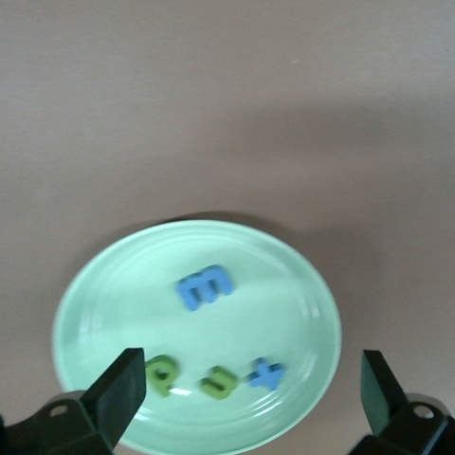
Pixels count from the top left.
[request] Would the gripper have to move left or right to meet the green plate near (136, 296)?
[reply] It's left for the green plate near (136, 296).
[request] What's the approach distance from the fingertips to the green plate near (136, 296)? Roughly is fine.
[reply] Roughly 4 in ahead of the tips.
